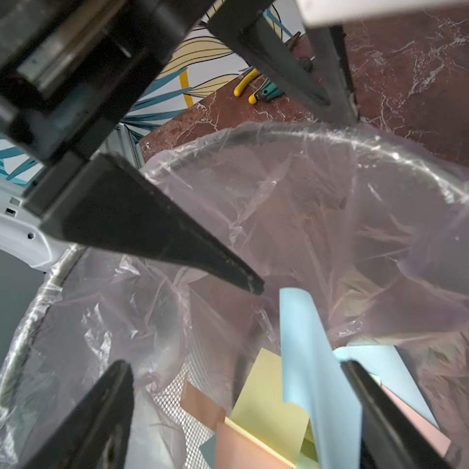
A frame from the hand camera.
Could you tell me how far to the left or right the pale blue sticky note at (336, 442) is from the fingers? Roughly is fine. Reply in plain English.
1 inch to the right or so.
